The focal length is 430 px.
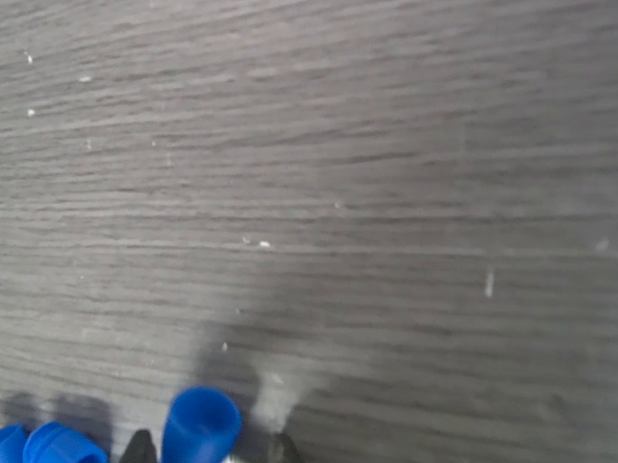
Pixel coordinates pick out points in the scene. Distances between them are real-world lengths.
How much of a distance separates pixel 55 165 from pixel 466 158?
4.05 inches

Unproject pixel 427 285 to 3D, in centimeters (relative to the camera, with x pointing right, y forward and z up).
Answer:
(2.2, 9.1, -0.9)

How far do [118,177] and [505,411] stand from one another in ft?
0.317

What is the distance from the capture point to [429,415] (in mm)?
93

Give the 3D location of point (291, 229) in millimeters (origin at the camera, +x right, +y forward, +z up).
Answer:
(-5, 96, 1)

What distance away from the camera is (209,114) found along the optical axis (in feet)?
0.322

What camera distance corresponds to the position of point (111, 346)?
0.365 feet

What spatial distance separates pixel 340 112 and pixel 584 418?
0.067m

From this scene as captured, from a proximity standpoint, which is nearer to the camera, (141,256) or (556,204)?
(556,204)

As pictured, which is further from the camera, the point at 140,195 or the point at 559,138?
the point at 140,195

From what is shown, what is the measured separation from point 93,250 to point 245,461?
6.3 cm

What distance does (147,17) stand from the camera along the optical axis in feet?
0.327

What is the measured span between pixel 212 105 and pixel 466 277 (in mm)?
63

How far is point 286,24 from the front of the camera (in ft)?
0.302

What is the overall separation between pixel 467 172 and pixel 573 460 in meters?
0.050

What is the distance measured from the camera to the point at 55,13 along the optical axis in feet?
0.348

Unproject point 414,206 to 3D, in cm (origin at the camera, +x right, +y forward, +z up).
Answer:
(2.0, 9.0, 0.5)

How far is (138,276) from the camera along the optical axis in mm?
107

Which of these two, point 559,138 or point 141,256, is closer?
point 559,138

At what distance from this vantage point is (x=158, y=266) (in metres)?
0.105

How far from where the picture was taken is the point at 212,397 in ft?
0.315
